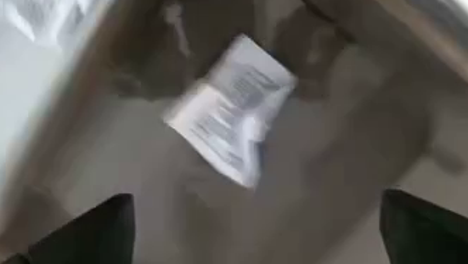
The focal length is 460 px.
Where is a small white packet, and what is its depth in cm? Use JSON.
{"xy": [223, 115], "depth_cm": 18.4}
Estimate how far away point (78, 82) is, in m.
0.178
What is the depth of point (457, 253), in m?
0.077
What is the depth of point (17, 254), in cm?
7.4
